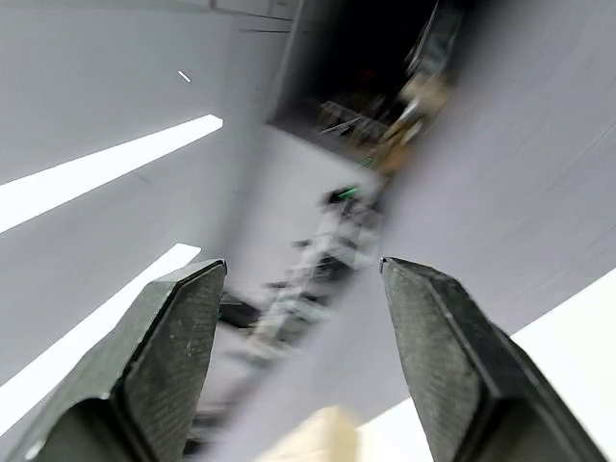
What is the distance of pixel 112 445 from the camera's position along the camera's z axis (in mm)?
56

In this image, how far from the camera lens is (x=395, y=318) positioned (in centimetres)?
9.3

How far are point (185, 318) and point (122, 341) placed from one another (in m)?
0.013

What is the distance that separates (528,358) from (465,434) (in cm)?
1.9

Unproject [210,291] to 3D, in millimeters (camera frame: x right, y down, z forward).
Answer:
(-29, 13, 87)

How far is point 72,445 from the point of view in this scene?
0.168 ft

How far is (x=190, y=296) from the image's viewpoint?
73 mm

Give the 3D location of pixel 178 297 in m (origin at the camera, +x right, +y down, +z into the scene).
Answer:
(-0.030, 0.011, 0.068)

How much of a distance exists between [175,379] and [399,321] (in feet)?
0.204

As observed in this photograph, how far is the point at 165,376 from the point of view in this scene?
0.062 meters

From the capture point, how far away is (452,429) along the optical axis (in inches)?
2.44

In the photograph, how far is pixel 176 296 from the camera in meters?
0.068

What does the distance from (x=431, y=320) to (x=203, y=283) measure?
60 mm

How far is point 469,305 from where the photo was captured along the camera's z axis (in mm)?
65

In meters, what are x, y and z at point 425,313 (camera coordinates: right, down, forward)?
(0.029, 0.016, 0.071)

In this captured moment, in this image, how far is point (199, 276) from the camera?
0.080 metres
